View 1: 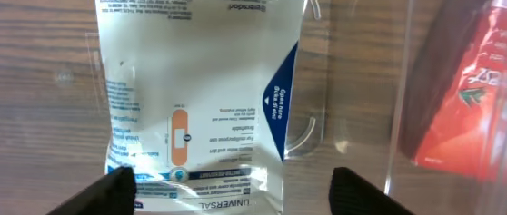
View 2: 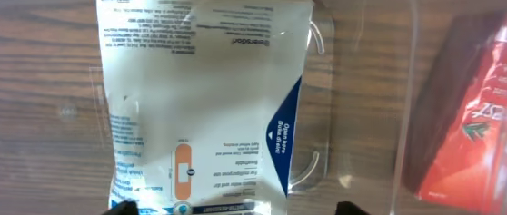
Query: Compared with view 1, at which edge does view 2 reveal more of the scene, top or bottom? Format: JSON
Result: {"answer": "top"}
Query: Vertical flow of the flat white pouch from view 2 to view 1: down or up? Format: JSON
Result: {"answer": "up"}
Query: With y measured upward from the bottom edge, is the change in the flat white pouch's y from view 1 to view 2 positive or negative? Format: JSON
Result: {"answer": "negative"}
